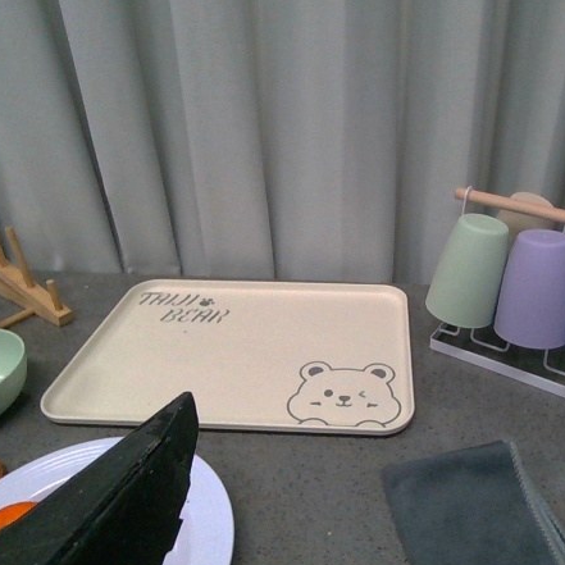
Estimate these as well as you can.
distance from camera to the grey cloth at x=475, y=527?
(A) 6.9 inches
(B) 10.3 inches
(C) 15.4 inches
C
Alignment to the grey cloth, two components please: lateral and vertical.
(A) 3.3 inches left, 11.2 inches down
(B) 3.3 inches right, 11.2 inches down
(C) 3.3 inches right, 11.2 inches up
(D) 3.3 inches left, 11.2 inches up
B
